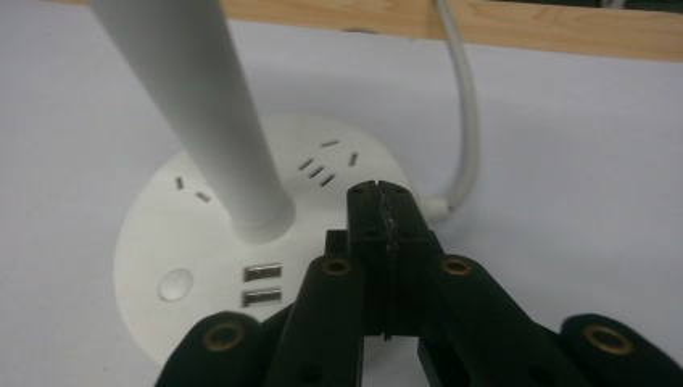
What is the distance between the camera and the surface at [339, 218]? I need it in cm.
around 12.8cm

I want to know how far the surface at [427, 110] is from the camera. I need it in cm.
around 20.1cm

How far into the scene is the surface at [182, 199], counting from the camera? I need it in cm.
around 14.1cm

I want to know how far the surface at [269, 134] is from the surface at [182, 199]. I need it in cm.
around 4.6cm

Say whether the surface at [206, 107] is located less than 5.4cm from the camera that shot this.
no

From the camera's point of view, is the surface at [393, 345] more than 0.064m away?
yes

